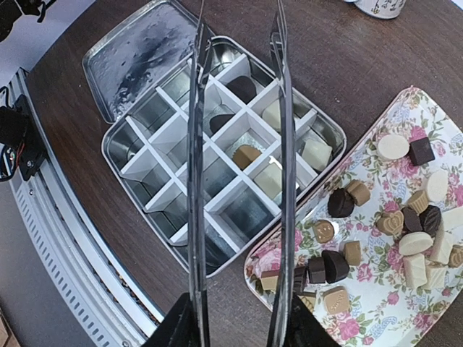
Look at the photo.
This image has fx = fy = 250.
Suppose a half-photo thumbnail must exclude the part of the tray at (x=391, y=314). Which half, right or left, should it show?
left
Which side of the photo is the tray at (x=391, y=314) not on, right or left?
left
In the camera's view, would moving the gripper a little to the left bring it sideways nearer to the chocolate at (x=341, y=204)?
no
